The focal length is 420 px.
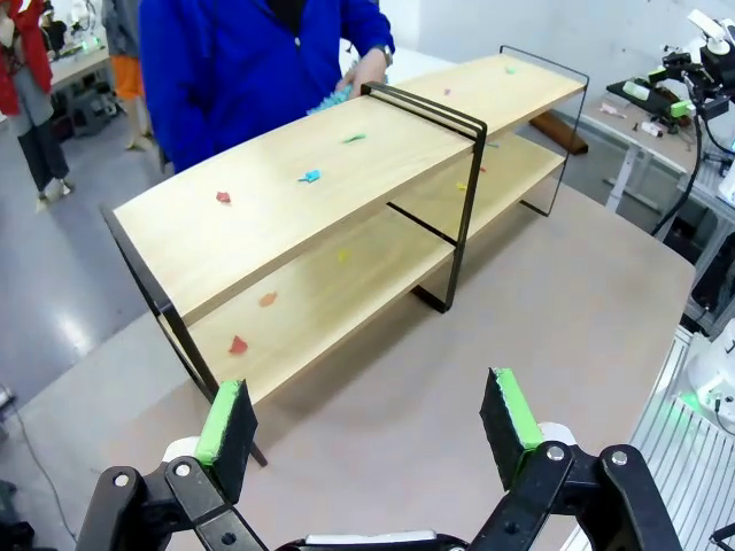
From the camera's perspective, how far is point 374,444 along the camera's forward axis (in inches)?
22.62

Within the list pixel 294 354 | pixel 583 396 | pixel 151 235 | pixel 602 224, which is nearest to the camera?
pixel 151 235

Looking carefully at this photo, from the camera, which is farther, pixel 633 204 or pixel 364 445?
pixel 633 204

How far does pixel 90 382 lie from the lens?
152.0 cm

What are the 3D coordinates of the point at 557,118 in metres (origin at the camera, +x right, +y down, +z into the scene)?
(1.334, -1.141, 2.561)

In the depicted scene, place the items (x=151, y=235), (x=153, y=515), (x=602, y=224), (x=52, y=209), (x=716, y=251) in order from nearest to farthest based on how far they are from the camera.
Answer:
(x=153, y=515) < (x=151, y=235) < (x=602, y=224) < (x=716, y=251) < (x=52, y=209)

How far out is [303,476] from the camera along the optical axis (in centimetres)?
54.0

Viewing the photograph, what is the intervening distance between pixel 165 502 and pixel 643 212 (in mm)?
3047

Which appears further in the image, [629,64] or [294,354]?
[629,64]

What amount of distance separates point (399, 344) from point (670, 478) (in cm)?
64.3

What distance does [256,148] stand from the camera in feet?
1.549

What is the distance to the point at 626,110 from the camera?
1675 millimetres

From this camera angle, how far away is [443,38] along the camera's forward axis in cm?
315.5

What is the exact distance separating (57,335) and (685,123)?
3499 mm

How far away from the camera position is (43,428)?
1353 mm

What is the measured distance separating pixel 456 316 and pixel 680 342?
64.9cm

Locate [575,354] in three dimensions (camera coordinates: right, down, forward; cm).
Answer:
(37.2, 13.0, 67.3)

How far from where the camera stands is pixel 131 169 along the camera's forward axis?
2.708 metres

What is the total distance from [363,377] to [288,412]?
0.131 m

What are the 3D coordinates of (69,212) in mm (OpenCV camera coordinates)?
(-2097, -484, 2384)

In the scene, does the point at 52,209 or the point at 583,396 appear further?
the point at 52,209

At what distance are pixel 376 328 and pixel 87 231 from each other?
2.394 metres

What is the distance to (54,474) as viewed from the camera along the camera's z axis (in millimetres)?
1226
